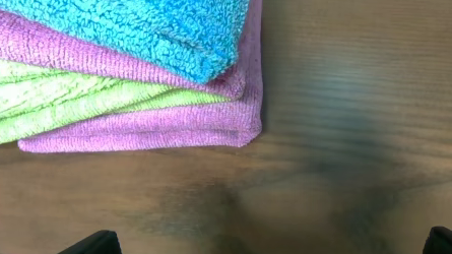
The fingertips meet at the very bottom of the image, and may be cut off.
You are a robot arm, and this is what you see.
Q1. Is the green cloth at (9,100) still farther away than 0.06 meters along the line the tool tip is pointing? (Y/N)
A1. Y

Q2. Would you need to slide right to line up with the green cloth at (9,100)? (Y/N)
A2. N

